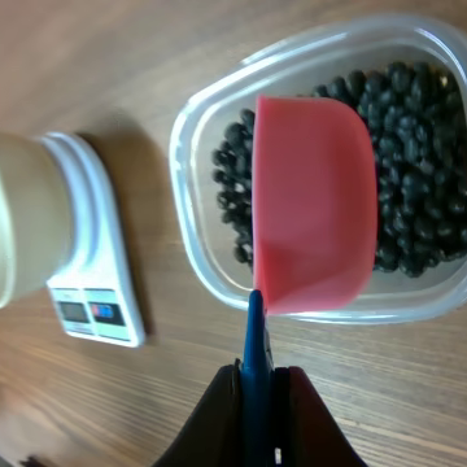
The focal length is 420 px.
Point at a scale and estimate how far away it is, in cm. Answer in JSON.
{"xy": [91, 286], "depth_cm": 42.4}
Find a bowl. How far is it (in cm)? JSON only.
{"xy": [370, 40], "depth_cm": 15.7}
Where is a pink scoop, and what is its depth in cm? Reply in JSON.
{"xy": [299, 287], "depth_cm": 13.1}
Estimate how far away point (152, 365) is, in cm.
42.2
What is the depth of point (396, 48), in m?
0.162
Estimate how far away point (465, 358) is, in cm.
22.4
